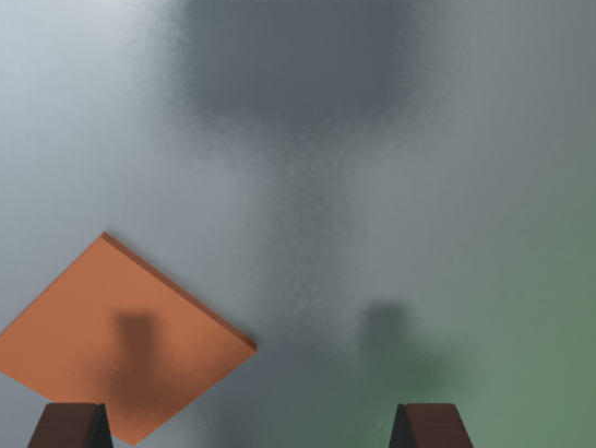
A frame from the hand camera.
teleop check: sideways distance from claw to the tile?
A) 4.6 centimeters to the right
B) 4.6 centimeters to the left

B

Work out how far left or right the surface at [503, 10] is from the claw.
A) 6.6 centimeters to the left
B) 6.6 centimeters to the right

B

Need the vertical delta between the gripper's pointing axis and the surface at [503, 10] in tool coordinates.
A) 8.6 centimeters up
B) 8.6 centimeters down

A

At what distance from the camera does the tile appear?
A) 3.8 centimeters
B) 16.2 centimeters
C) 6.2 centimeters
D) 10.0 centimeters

B

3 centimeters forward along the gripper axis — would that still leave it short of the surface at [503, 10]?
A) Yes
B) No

A

